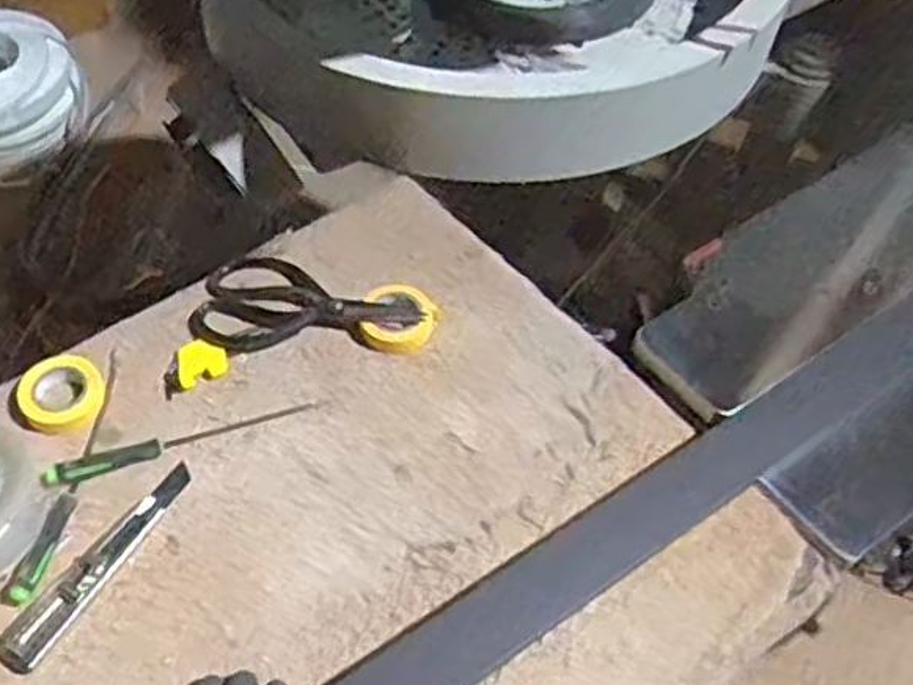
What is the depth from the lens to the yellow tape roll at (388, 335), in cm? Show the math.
Opposite edges: (359, 327), (437, 327)
Real size across the view ≈ 6.8 cm
Size in the image = 437 − 359 = 78 px
Focal length ≈ 930 px
Depth = focal length × real size / size in the image = 930 × 6.8 / 78 = 81.1 cm
